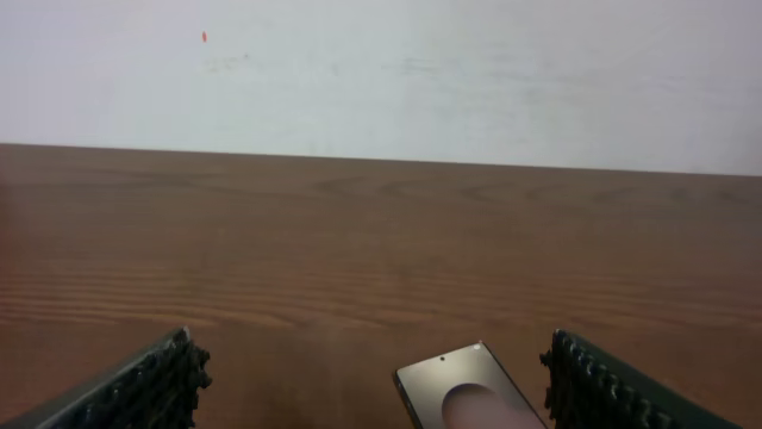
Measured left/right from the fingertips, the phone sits 5 cm right.
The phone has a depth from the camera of 26 cm.
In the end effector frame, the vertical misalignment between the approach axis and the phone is 15 cm down.
